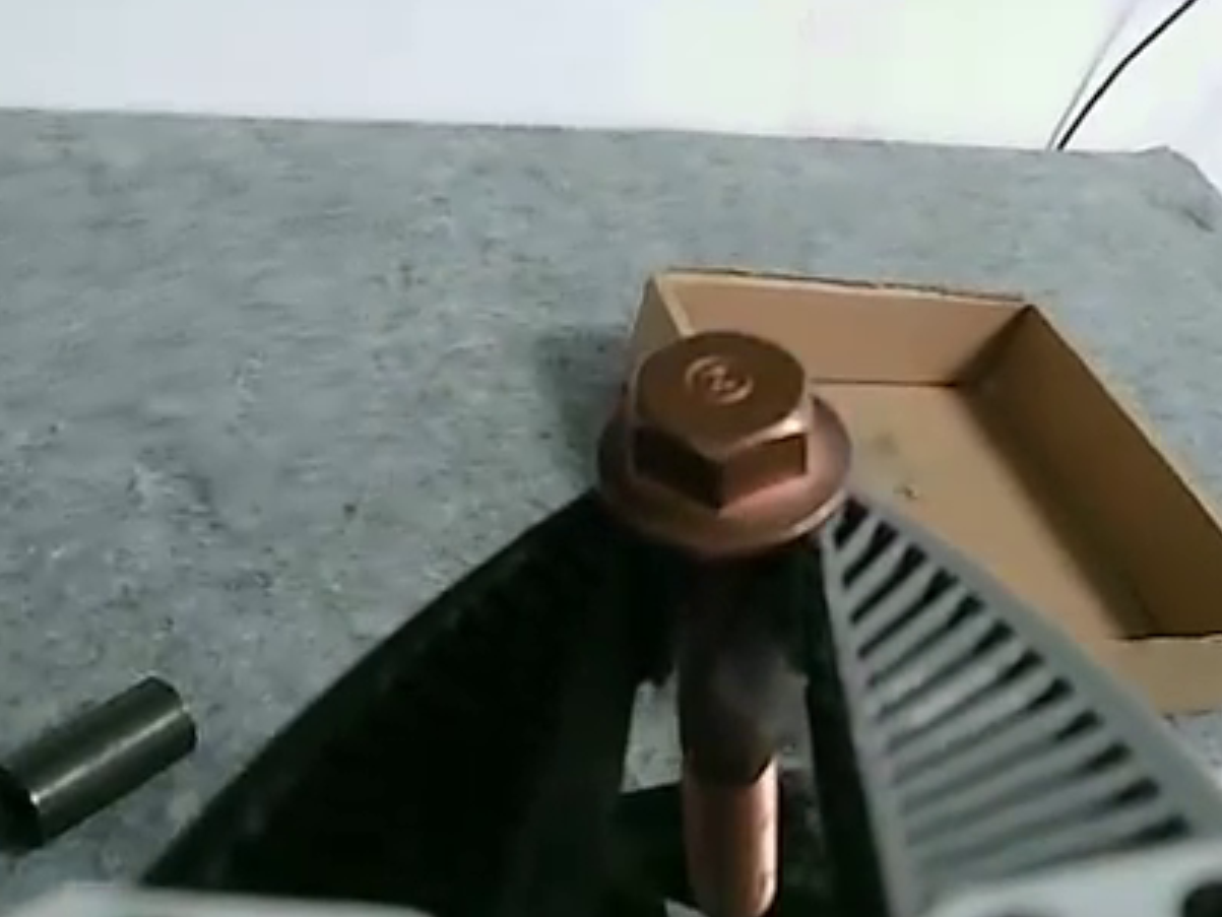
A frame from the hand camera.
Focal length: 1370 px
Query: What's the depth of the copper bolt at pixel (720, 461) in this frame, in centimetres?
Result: 10.7 centimetres
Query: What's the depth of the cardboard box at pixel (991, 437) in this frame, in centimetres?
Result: 47.9 centimetres
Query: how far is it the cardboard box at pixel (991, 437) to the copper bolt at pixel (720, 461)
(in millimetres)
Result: 383 millimetres
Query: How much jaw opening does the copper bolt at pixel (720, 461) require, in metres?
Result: 0.020 metres
